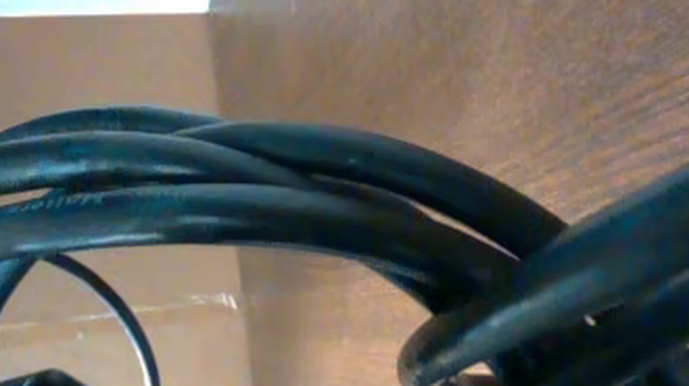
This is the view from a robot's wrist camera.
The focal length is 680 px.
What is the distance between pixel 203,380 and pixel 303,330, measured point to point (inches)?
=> 11.1 in
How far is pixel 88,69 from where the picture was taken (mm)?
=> 894 mm
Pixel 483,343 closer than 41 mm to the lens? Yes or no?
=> no
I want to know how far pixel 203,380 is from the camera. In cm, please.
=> 86.9 cm
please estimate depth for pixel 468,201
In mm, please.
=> 74 mm
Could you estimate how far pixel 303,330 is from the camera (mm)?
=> 652 mm
